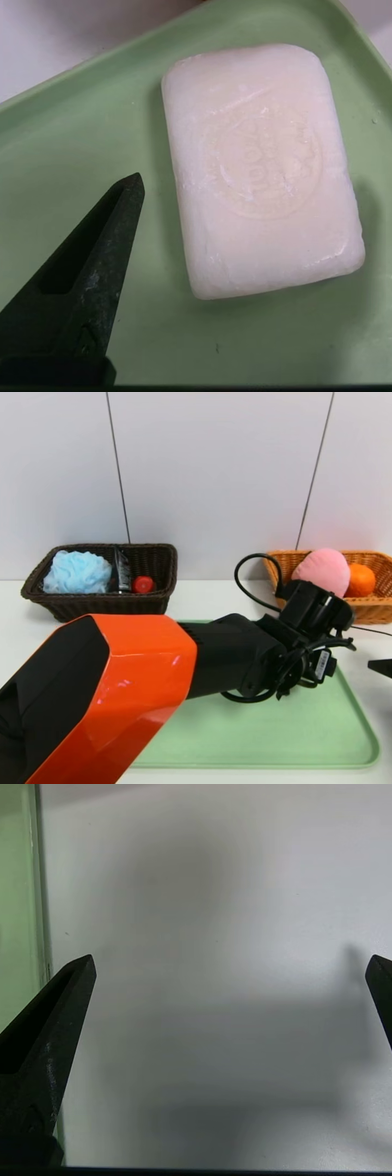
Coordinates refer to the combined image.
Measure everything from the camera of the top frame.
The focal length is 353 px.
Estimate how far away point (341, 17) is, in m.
0.149
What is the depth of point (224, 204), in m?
0.113
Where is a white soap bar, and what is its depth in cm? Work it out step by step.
Pixel: (260, 169)
Edge pixels: (241, 47), (281, 288)
Size in the image = sqrt((281 - 241)**2 + (288 - 47)**2) = 244 px
Actual size ~ 8.4 cm
Distance = focal length * actual size / size in the image = 353 * 8.4 / 244 = 12.2 cm
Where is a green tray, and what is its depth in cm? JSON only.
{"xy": [7, 217], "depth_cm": 13.6}
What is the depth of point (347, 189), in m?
0.117
